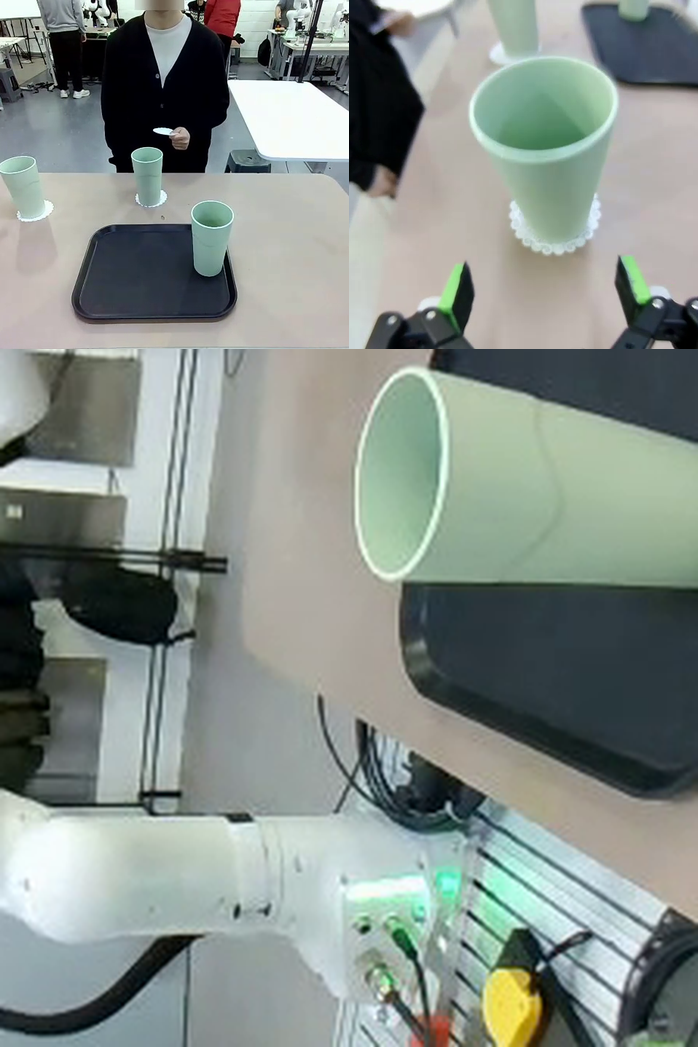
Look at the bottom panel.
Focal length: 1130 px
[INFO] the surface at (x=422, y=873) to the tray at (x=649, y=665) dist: 49.7 centimetres
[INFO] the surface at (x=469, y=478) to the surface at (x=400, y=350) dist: 45.8 centimetres
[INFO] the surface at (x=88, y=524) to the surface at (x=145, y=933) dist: 353.2 centimetres
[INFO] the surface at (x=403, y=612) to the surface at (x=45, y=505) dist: 370.3 centimetres
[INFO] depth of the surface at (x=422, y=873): 100.9 centimetres
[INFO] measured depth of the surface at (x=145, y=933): 96.4 centimetres
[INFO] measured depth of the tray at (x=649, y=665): 55.1 centimetres
